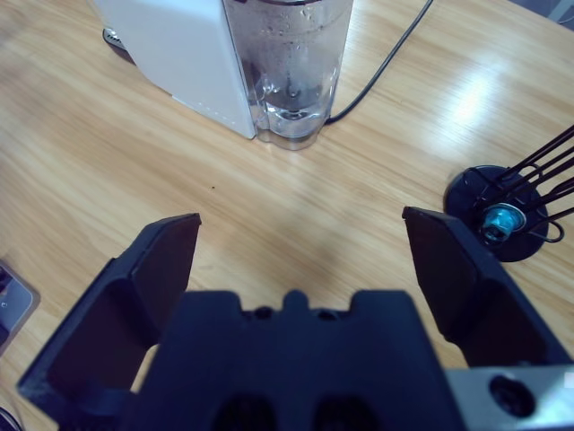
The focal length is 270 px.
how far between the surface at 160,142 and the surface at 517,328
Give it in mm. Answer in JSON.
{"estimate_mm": 364}
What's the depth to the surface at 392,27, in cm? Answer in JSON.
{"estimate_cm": 37.4}
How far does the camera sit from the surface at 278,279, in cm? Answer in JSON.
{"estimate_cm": 27.5}
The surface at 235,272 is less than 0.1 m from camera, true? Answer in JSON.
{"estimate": false}
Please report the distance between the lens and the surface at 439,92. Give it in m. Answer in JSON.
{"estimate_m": 0.340}
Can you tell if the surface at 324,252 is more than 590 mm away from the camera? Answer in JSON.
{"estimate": false}
